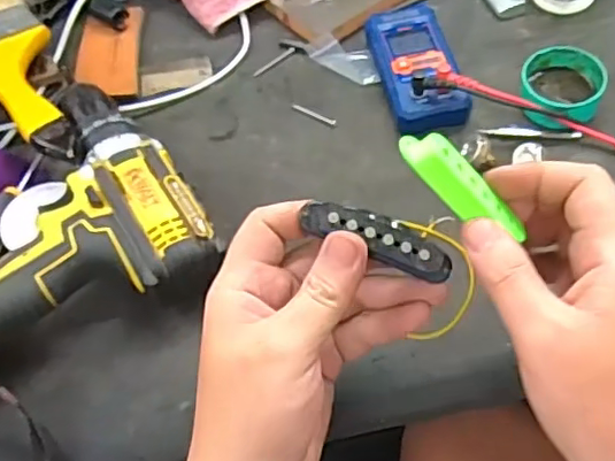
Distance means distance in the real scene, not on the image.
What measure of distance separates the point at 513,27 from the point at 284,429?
0.407 metres

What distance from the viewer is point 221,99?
0.543 metres

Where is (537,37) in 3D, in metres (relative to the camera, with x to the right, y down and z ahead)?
(0.193, -0.161, 0.537)

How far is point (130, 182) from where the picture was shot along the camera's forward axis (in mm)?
434

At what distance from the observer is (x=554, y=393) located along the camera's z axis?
263 mm

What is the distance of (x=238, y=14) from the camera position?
1.894 ft

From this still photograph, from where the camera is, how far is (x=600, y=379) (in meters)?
0.256

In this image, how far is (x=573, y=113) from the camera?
46.9cm

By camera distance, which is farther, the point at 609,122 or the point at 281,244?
the point at 609,122

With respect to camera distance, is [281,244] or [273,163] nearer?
[281,244]

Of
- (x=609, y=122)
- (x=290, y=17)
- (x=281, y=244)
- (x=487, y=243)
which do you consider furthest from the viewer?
(x=290, y=17)

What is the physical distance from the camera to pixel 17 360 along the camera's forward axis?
43.1cm

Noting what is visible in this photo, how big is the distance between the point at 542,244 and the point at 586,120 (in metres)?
0.178

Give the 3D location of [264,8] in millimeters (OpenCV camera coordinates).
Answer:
(-33, -188, 582)

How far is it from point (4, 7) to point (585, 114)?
458 mm

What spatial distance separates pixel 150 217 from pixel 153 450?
142 mm

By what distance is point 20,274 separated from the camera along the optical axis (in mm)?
408

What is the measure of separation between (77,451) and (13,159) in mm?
225

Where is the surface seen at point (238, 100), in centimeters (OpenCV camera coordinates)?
(-5.2, -10.2, 54.1)

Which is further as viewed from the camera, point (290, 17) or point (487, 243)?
point (290, 17)

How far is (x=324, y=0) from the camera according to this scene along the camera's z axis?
0.557 metres

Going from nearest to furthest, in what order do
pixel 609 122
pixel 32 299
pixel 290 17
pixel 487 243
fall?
pixel 487 243
pixel 32 299
pixel 609 122
pixel 290 17

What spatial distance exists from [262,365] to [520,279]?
122 millimetres
